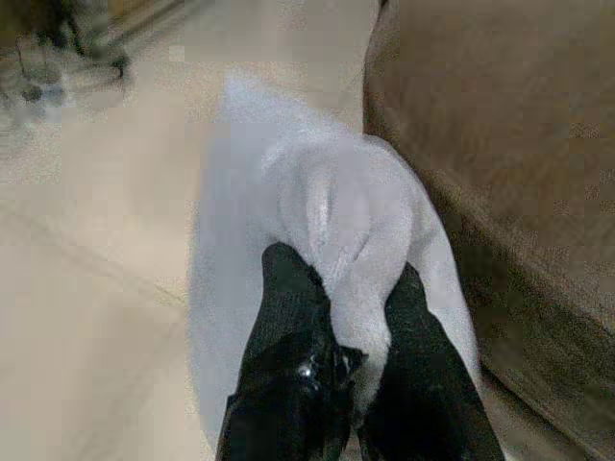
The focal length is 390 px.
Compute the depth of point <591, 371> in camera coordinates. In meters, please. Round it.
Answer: Approx. 0.18 m
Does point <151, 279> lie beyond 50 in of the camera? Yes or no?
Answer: No
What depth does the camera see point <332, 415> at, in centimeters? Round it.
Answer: Approx. 6 cm
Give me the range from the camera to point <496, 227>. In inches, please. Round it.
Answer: Approx. 7 in
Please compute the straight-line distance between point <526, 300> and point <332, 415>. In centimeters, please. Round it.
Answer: Approx. 17 cm
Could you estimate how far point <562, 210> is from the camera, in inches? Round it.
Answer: Approx. 7 in
